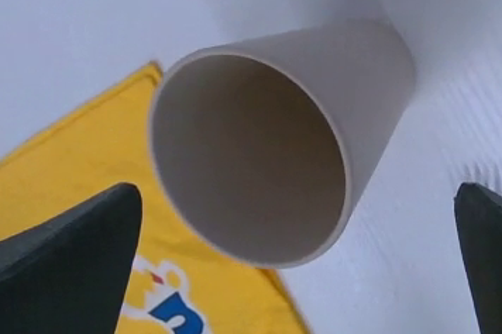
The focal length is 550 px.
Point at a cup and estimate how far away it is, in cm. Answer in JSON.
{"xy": [271, 128], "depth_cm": 27.0}
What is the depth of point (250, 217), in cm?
23.0
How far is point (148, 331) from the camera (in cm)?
46.9
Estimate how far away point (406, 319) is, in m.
0.35
